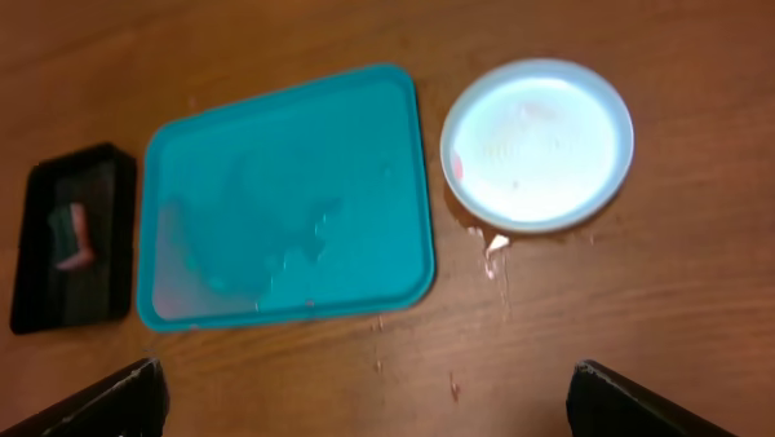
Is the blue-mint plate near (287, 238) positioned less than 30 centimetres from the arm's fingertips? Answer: No.
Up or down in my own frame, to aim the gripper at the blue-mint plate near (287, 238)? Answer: Down.
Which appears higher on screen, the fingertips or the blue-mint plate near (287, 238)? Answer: The blue-mint plate near (287, 238).
